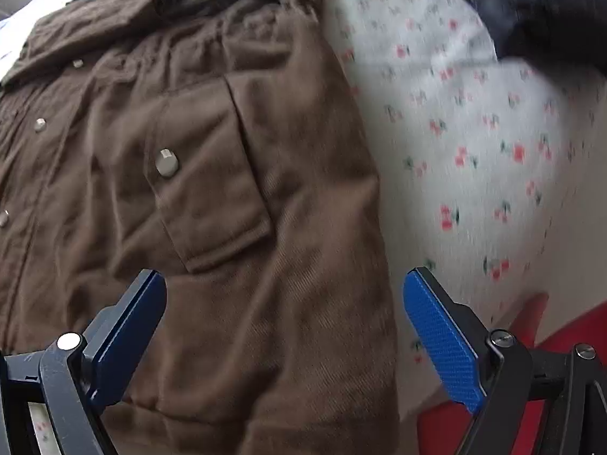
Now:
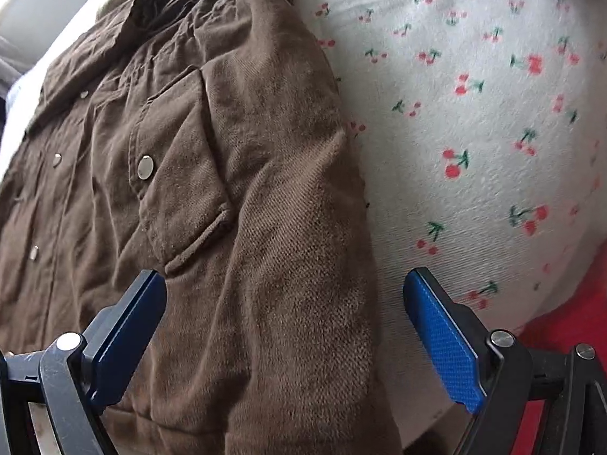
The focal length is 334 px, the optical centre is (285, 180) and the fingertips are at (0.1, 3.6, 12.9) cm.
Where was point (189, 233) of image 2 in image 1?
[222, 237]
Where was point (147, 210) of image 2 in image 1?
[169, 206]
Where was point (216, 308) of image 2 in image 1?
[250, 309]
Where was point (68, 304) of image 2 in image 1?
[48, 282]
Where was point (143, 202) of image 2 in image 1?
[162, 196]
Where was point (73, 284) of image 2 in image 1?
[58, 263]
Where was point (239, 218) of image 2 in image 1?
[279, 234]
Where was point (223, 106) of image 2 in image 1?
[259, 125]
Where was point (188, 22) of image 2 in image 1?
[216, 27]
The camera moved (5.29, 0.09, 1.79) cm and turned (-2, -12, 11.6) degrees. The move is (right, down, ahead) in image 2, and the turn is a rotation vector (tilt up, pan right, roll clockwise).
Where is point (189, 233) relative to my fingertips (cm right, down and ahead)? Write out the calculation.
In image 1: (222, 237)
Lens distortion: small
Corrected for the turn = (222, 237) rotated by (2, 12, -11.6) degrees = (304, 229)
Shift in x = 304 - 189 = 115 px
Pixels from centre = 304 - 285 = 19 px
Depth = (focal length * move right - pixels from centre * move ahead) / shift = (334 * 5.29 - 19 * 1.79) / 115 = (1766.86 - 34.01) / 115 = 1732.85 / 115 = 15.1 cm
Right of the camera ≈ -4.5 cm
Down from the camera ≈ 2.5 cm
Offset = (right, down, depth) - fingertips = (-4.5, 2.5, 15.1) - (0.1, 3.6, 12.9) = (-4.6, -1.1, 2.2) cm
Between the fingers? no
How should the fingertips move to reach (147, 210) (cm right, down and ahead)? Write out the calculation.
In image 1: (169, 206)
Lens distortion: small
Corrected for the turn = (169, 206) rotated by (2, 12, -11.6) degrees = (249, 208)
Shift in x = 249 - 147 = 102 px
Pixels from centre = 249 - 285 = -36 px
Depth = (focal length * move right - pixels from centre * move ahead) / shift = (334 * 5.29 - (-36) * 1.79) / 102 = (1766.86 - (-64.44)) / 102 = 1831.3 / 102 = 18.0 cm
Right of the camera ≈ -7.9 cm
Down from the camera ≈ 1.7 cm
Offset = (right, down, depth) - fingertips = (-7.9, 1.7, 18.0) - (0.1, 3.6, 12.9) = (-8.0, -1.9, 5.1) cm
Between the fingers? no
